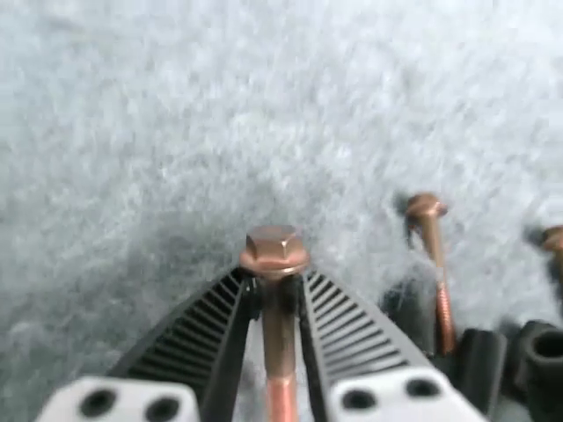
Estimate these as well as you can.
depth difference (pixel column 526, row 48 farther than pixel column 199, row 116) = 3.4 inches.
the copper bolt seen at column 279, row 338 distance to camera = 4.7 inches.
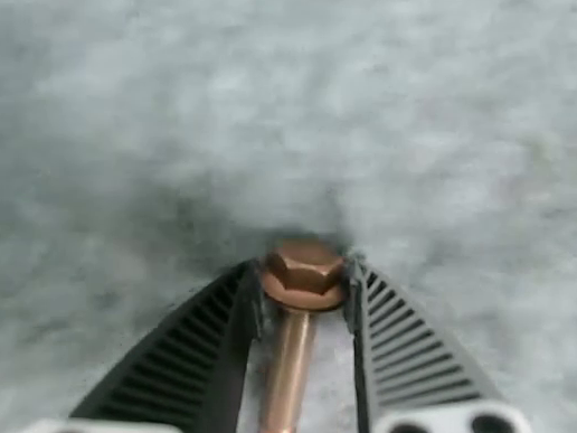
the bolt seen at column 286, row 372 distance to camera = 4.7 inches.
